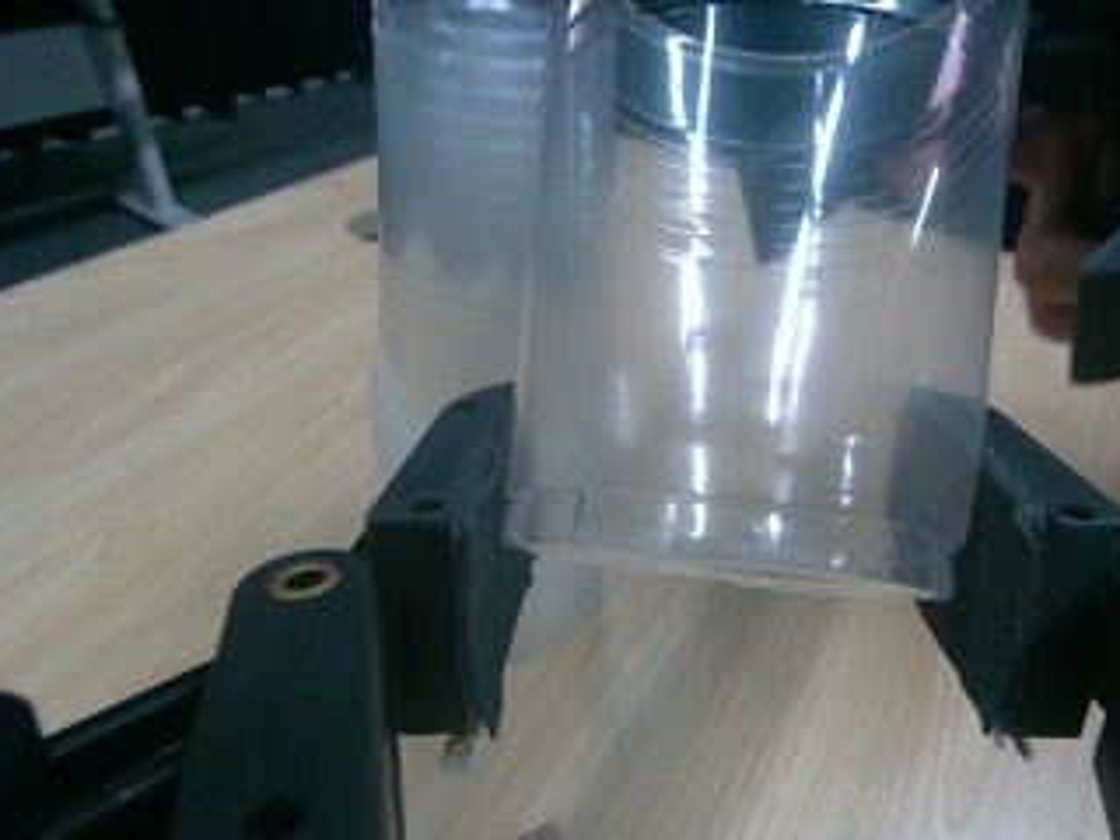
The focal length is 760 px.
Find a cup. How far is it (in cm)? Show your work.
Position in the image: (750, 442)
Endpoints: (536, 259), (993, 303)
Size in the image = sqrt((993 - 536)^2 + (303 - 259)^2) = 459 px
True size: about 4.8 cm
Depth = focal length * true size / size in the image = 760 * 4.8 / 459 = 7.9 cm
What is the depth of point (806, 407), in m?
0.074
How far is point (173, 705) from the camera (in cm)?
6.4
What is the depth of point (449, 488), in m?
0.077
